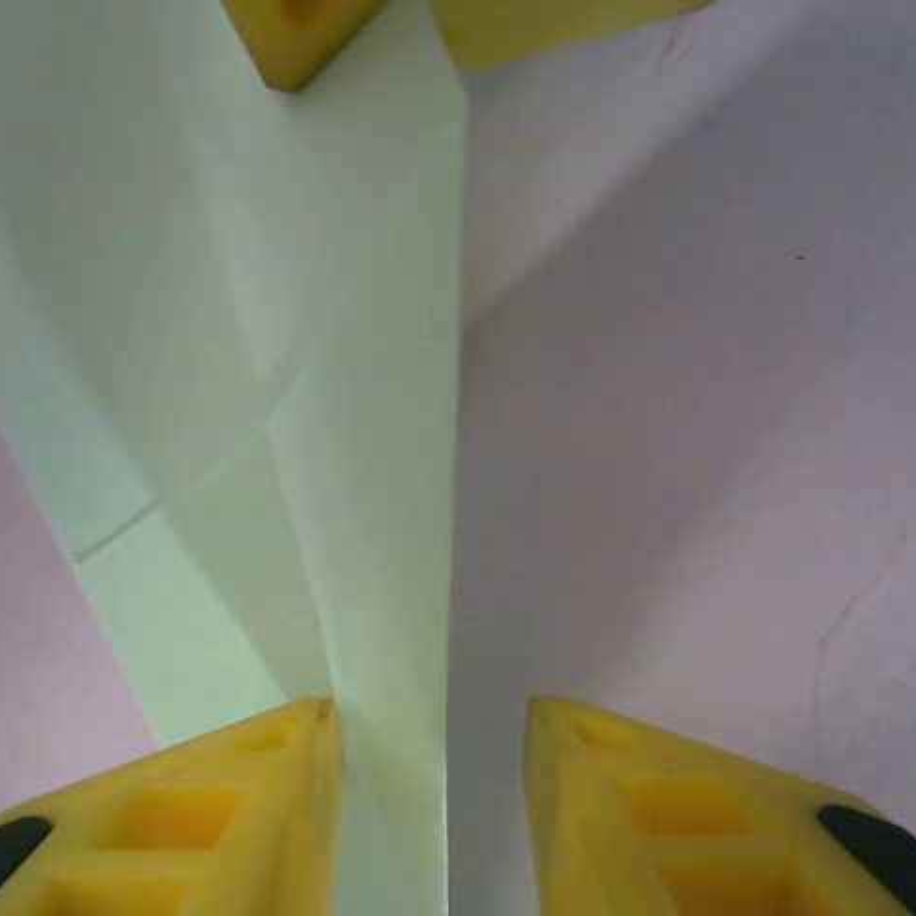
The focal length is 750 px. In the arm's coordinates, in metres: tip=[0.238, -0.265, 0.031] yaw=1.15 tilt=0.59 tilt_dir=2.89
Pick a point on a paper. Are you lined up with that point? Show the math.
Paper: pixel (191, 271)
Spot straight below the gripper: (443, 709)
Gap right in the picture ~ -0.039 m
Gap up in the picture ~ 0.068 m
Picture right, in the arm's axes = (cos(yaw), sin(yaw)) = (cos(1.15), sin(1.15)) = (0.408, 0.913)
Picture up, in the arm's axes = (-sin(yaw), cos(yaw)) = (-0.913, 0.408)
Move = gap right * picture right + gap up * picture up = -0.039 * (0.408, 0.913) + 0.068 * (-0.913, 0.408) = (-0.078, -0.008) m
Target = tip + move = (0.238, -0.265) + (-0.078, -0.008) = (0.160, -0.273) m
Length of the move = sqrt((-0.078)**2 + (-0.008)**2) = 0.078 m
Lined up (within 0.02 m)? 0.078 >= 0.02, so no
